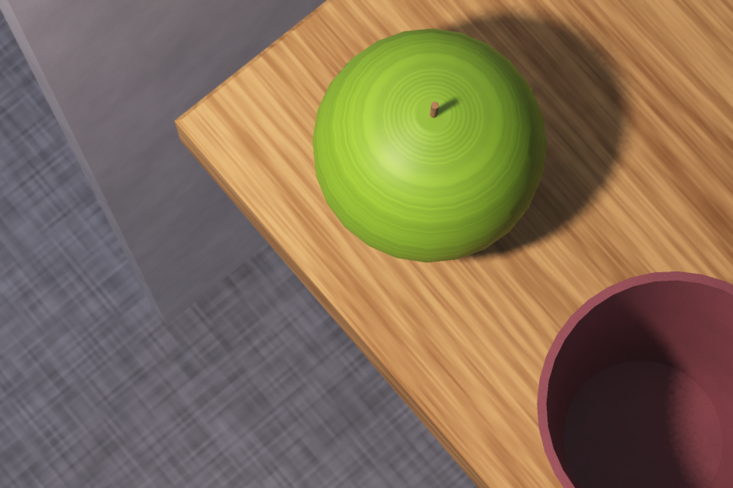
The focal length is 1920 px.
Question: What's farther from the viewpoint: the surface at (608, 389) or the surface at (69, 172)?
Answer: the surface at (69, 172)

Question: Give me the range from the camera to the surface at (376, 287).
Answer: 27.5 inches

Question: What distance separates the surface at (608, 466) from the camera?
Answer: 26.8 inches

